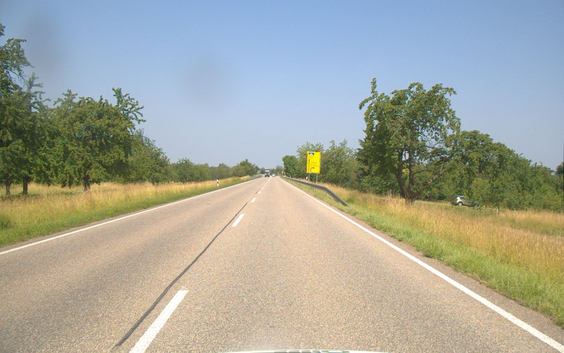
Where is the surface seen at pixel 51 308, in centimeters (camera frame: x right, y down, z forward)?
(-259, 142, 523)

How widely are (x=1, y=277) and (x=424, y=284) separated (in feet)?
19.9

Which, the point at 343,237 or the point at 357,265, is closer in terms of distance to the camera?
the point at 357,265

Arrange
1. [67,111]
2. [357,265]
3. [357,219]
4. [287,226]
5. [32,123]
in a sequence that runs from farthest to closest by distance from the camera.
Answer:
[67,111], [32,123], [357,219], [287,226], [357,265]

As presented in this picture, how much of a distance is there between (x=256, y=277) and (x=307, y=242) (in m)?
3.76

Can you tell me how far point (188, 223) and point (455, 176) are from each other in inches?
717

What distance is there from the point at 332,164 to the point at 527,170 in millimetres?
32278

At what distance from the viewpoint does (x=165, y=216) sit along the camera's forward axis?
16369 millimetres

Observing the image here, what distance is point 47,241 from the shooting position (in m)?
10.2

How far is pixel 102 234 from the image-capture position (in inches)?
452

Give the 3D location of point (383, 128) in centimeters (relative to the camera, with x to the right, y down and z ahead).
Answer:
(540, -239, 2651)

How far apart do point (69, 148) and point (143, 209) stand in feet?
84.3

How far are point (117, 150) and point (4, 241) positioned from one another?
43563mm

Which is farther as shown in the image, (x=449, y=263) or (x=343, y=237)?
(x=343, y=237)

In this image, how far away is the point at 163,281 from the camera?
6691 millimetres

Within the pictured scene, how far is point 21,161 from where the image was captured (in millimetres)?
30988

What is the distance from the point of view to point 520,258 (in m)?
9.69

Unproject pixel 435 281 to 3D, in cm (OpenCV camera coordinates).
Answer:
(216, 150, 688)

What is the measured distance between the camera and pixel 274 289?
20.8ft

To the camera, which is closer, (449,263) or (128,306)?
(128,306)

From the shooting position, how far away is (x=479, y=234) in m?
12.3

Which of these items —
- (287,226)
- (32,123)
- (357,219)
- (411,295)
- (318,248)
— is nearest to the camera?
(411,295)

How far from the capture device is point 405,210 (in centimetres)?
1814
